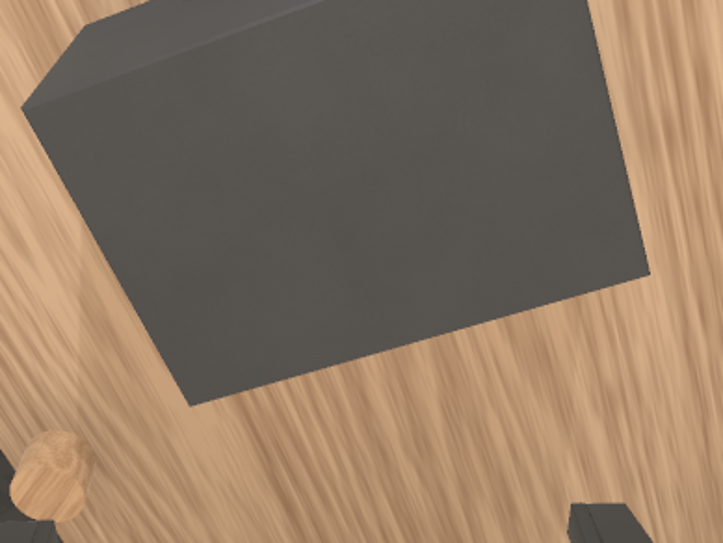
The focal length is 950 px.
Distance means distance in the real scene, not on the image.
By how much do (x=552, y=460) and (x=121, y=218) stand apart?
0.212 meters

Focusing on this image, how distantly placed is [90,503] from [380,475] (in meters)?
0.120

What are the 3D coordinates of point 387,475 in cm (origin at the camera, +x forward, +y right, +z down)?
(37.9, 1.0, 8.1)

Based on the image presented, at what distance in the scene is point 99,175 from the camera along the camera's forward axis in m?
0.234

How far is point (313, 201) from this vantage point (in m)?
0.239

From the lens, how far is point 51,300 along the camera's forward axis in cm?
33.3

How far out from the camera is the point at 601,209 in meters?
0.241

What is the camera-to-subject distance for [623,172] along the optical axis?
0.774 feet

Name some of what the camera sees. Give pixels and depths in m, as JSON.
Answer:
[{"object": "cylinder", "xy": [54, 476], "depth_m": 0.350}, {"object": "box", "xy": [346, 149], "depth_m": 0.231}]

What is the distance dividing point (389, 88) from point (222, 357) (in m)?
0.091

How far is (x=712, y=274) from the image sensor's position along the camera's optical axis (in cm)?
33.2

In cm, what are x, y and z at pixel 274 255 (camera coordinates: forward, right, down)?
(24.7, -2.3, -0.4)

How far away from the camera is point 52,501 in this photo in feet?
1.168

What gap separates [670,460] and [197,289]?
218 millimetres

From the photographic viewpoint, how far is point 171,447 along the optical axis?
0.370m
